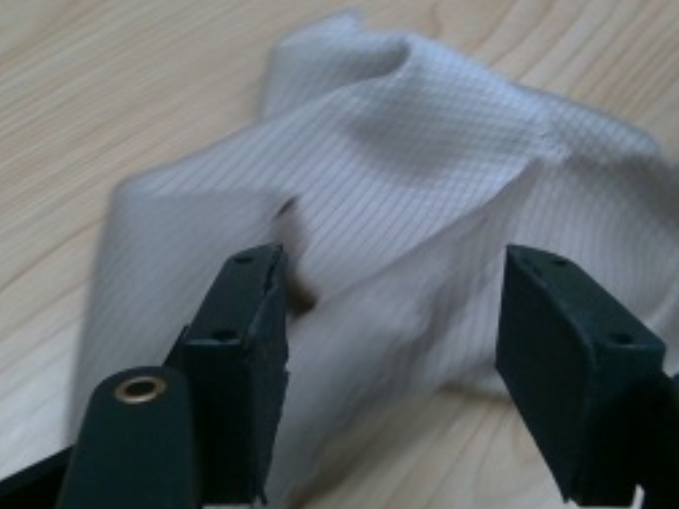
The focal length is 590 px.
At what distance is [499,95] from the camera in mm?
175

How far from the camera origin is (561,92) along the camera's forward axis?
20.3 cm

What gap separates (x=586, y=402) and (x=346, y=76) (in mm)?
129

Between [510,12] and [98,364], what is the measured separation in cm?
19.3

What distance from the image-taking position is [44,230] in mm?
171

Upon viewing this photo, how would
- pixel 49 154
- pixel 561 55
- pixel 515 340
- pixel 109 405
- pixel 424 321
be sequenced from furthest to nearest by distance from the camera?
pixel 561 55, pixel 49 154, pixel 424 321, pixel 515 340, pixel 109 405

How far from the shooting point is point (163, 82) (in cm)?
20.1

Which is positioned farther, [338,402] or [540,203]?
[540,203]

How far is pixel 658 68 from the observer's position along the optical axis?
21.1cm

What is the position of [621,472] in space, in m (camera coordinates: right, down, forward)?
(0.036, 0.028, 0.074)

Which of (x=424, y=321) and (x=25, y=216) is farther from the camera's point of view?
(x=25, y=216)

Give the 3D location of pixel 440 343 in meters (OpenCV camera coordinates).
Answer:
(0.024, 0.021, 0.139)

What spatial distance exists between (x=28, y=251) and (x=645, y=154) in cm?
18.2

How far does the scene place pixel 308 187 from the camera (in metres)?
0.166

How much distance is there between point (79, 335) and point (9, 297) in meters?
0.024

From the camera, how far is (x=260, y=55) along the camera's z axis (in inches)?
8.22

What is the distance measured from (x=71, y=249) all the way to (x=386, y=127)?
3.85 inches

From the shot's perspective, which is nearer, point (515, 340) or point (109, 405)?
point (109, 405)

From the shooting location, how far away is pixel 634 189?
0.171 m

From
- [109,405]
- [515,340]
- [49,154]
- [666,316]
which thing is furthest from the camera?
[49,154]

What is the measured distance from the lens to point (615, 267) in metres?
0.165

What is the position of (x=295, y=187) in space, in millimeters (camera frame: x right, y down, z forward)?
(-12, -19, 165)

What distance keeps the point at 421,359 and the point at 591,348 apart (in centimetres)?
7.0
